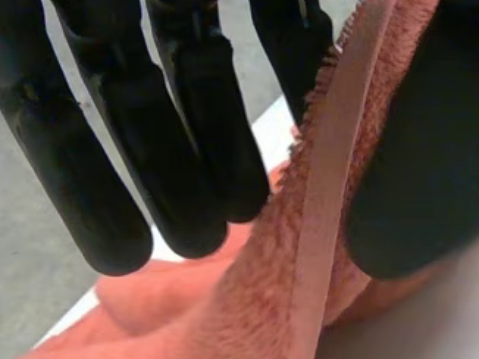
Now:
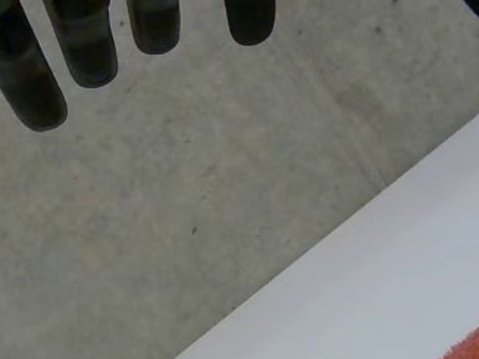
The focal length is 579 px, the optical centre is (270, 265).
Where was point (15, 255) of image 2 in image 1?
out of view
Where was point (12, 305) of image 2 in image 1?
out of view
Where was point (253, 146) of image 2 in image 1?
out of view
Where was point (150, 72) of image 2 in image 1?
out of view
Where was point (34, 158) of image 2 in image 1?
out of view
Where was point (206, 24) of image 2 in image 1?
out of view
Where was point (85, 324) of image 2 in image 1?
out of view
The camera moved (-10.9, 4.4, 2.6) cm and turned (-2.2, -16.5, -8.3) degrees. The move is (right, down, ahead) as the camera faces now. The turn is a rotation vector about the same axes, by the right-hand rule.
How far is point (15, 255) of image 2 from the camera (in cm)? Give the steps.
Match in image 1: out of view, so can't triangulate
Estimated depth ≈ 60.6 cm
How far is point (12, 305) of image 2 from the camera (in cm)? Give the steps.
Match in image 1: out of view, so can't triangulate
Estimated depth ≈ 61.1 cm
